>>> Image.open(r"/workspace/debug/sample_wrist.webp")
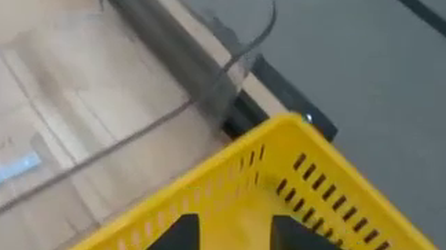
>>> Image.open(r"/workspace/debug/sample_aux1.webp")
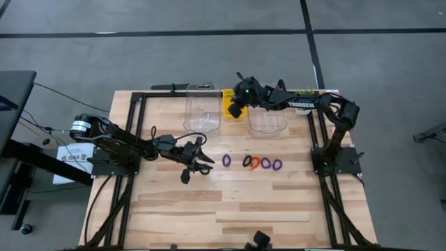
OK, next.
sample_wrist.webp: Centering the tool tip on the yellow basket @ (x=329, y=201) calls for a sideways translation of 55 mm to the right.
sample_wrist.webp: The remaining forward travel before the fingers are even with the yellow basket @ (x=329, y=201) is 104 mm.
